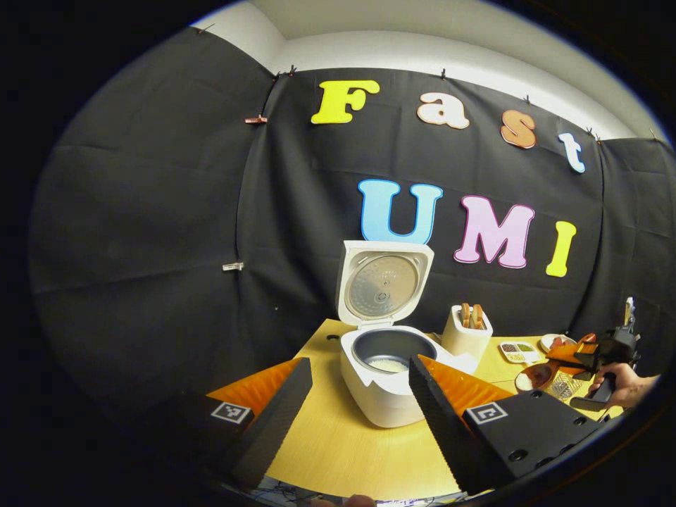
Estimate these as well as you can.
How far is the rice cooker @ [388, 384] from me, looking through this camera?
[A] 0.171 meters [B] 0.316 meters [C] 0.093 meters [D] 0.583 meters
[B] 0.316 meters
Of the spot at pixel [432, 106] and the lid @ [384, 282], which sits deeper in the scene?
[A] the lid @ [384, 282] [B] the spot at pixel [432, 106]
[B] the spot at pixel [432, 106]
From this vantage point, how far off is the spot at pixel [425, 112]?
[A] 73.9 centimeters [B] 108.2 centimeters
[A] 73.9 centimeters
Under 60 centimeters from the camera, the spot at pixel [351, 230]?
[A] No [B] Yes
[A] No
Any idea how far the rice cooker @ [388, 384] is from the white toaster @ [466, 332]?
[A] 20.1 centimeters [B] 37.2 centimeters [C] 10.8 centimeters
[B] 37.2 centimeters
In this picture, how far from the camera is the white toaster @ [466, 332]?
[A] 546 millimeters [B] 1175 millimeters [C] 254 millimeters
[A] 546 millimeters
